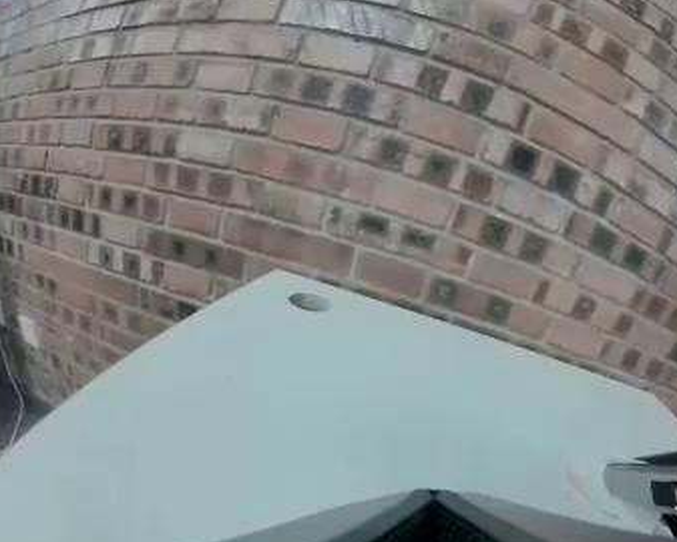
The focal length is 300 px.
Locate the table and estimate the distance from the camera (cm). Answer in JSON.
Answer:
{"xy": [250, 412], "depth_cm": 21.0}

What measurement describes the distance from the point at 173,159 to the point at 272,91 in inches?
8.22

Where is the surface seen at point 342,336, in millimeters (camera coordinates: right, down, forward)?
(3, 75, 352)

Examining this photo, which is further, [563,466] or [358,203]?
[358,203]

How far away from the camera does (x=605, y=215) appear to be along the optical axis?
378 mm

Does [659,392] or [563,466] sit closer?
[563,466]

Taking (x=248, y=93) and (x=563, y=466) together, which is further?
(x=248, y=93)

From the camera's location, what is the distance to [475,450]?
0.659 feet

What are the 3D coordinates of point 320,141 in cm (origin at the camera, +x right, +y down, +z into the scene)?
(-3.3, -19.8, 47.7)

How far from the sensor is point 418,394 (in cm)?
26.8

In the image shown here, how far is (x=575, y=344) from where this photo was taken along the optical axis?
0.428 metres

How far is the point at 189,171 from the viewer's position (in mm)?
539

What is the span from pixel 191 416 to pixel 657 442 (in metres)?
0.560

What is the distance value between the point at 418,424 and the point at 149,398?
0.210m

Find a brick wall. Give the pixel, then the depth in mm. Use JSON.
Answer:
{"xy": [450, 91], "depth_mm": 415}

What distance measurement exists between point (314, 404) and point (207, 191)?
1.448 ft

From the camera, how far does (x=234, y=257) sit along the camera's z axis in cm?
55.3

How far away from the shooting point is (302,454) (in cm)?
18.0

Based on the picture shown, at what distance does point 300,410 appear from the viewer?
22.1 cm
